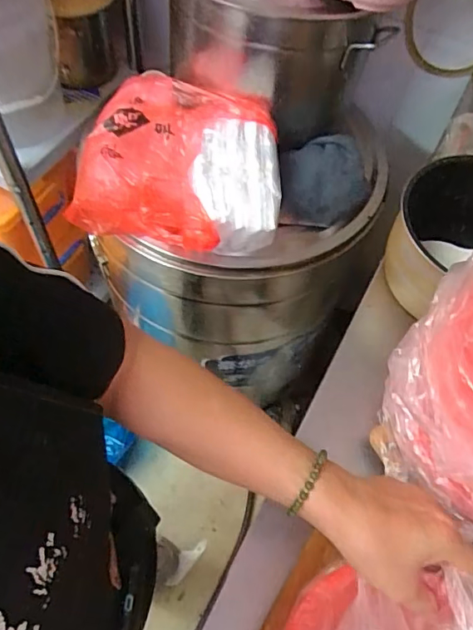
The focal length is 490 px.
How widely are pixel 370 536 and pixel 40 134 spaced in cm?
93.2

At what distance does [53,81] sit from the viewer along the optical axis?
0.813 m

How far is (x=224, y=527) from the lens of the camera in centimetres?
120.8

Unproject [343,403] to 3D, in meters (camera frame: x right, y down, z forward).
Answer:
(0.187, 0.154, 0.861)

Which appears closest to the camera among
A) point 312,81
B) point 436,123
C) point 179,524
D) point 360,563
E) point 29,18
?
point 360,563

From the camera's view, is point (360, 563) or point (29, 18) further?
point (29, 18)

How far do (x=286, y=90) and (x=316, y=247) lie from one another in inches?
8.79

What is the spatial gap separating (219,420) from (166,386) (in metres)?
0.049

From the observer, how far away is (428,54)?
2.460 ft

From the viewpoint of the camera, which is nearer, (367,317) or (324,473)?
(324,473)

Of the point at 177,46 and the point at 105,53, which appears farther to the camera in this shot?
the point at 105,53

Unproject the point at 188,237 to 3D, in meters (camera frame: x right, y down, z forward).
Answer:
(-0.065, -0.105, 0.655)

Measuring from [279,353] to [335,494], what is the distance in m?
0.616

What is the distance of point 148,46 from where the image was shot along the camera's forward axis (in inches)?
35.41

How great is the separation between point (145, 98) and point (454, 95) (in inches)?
20.45

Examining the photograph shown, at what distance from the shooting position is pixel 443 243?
0.612 meters

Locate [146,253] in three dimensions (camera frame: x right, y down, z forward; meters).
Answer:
(-0.134, -0.091, 0.721)

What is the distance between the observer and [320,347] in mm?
1036

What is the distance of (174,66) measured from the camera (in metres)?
0.741

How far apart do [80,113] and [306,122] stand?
19.44 inches

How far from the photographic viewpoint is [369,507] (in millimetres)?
357

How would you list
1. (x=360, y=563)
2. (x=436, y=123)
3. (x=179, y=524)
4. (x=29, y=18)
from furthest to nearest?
(x=179, y=524) → (x=436, y=123) → (x=29, y=18) → (x=360, y=563)

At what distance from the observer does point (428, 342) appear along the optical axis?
38.7 cm
